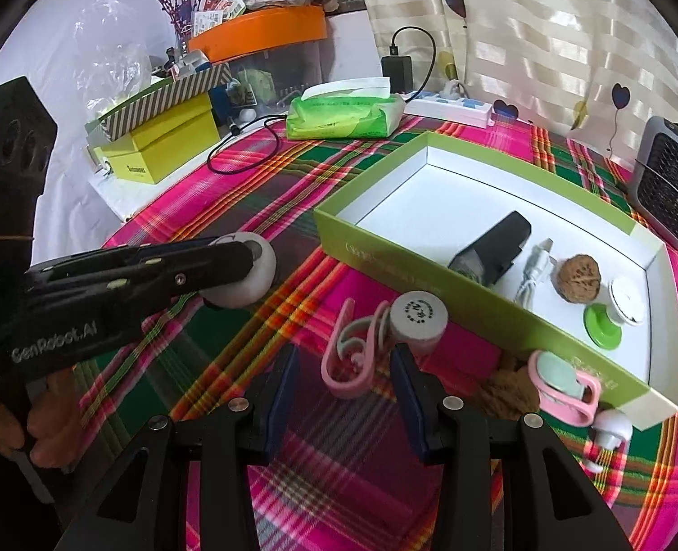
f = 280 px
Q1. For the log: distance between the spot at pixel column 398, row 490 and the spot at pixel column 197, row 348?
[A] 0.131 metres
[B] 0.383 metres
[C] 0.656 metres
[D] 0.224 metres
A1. A

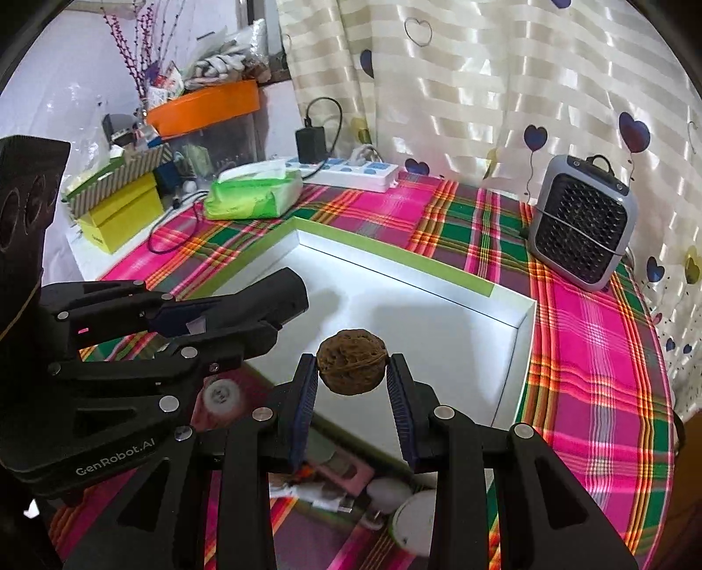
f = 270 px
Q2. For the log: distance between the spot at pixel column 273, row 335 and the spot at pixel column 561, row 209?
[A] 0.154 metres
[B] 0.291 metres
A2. B

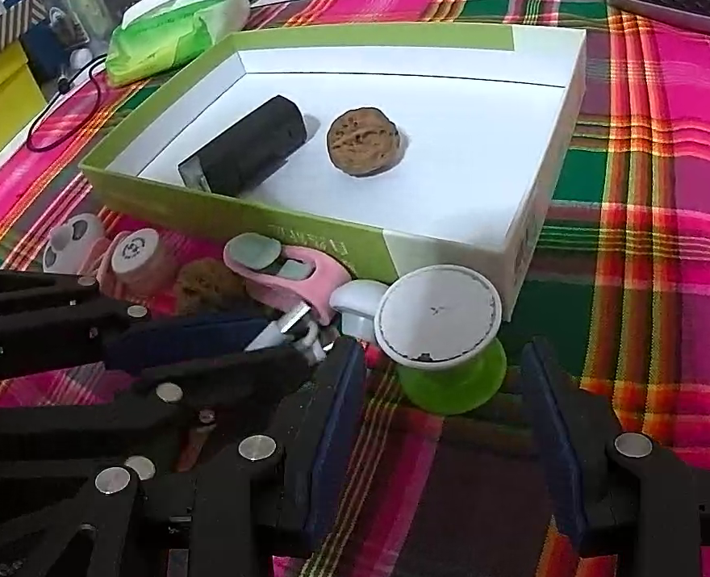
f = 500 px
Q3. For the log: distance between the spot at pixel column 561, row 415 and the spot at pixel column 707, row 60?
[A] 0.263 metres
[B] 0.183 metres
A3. A

